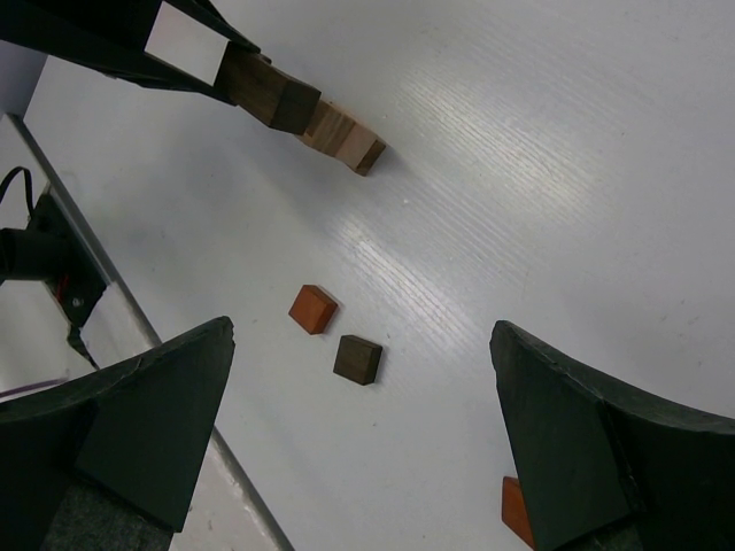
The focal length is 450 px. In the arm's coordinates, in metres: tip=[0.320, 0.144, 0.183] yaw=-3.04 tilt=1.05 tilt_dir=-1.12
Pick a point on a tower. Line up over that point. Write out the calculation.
Tower: at (346, 138)
Spot straight below the gripper: (502, 319)
Error right in the picture ≈ -0.091 m
Error up in the picture ≈ 0.123 m
Picture right, in the arm's axes = (cos(yaw), sin(yaw)) = (cos(-3.04), sin(-3.04)) = (-0.995, -0.101)
Picture up, in the arm's axes = (-sin(yaw), cos(yaw)) = (0.101, -0.995)
Move = error right * picture right + error up * picture up = -0.091 * (-0.995, -0.101) + 0.123 * (0.101, -0.995) = (0.103, -0.113) m
Goal = tip + move = (0.320, 0.144) + (0.103, -0.113) = (0.423, 0.031) m
Distance to move = sqrt(0.103^2 + (-0.113)^2) = 0.153 m
Lined up to begin with (within 0.02 m)? 0.153 >= 0.02, so no
